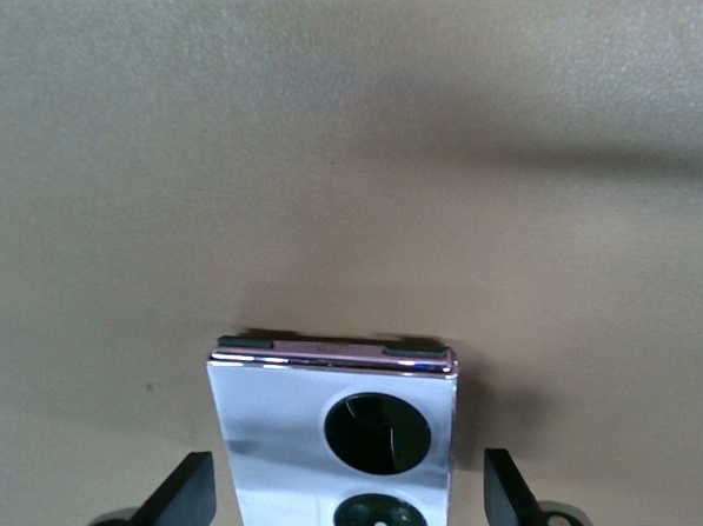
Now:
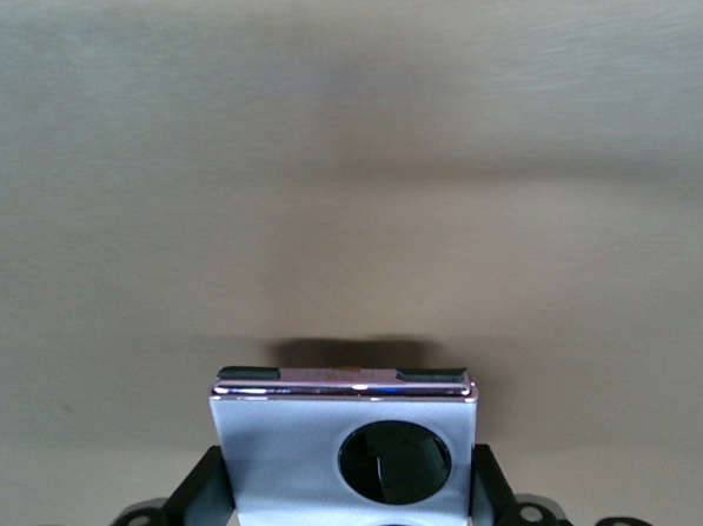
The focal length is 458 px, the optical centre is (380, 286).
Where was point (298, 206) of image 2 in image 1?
[432, 209]
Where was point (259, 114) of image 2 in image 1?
[410, 107]
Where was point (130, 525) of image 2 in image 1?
on the gripper
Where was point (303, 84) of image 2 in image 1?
[464, 78]
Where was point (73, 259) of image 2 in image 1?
[185, 239]
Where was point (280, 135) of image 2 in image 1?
[428, 132]
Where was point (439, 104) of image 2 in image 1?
[612, 114]
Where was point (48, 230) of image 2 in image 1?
[166, 207]
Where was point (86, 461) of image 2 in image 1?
[160, 444]
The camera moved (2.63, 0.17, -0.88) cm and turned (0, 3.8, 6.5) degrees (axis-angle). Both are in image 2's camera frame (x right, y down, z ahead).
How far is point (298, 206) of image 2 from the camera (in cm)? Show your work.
In image 1: (432, 209)
Lens distortion: small
With the camera's turn undone = (432, 209) rotated by (0, -3.8, -6.5) degrees = (392, 206)
Shift in x = 392 - 298 = 94 px
Pixels from centre = 392 - 380 = 12 px
Depth = (focal length × move right - pixels from centre × move ahead) / shift = (458 × 2.63 - 12 × (-0.88)) / 94 = (1204.54 - (-10.56)) / 94 = 1215.1 / 94 = 12.9 cm
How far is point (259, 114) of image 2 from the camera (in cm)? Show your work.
In image 1: (410, 107)
Lens distortion: small
With the camera's turn undone = (410, 107) rotated by (0, -3.8, -6.5) degrees = (359, 107)
Shift in x = 359 - 259 = 100 px
Pixels from centre = 359 - 380 = -21 px
Depth = (focal length × move right - pixels from centre × move ahead) / shift = (458 × 2.63 - (-21) × (-0.88)) / 100 = (1204.54 - 18.48) / 100 = 1186.06 / 100 = 11.9 cm
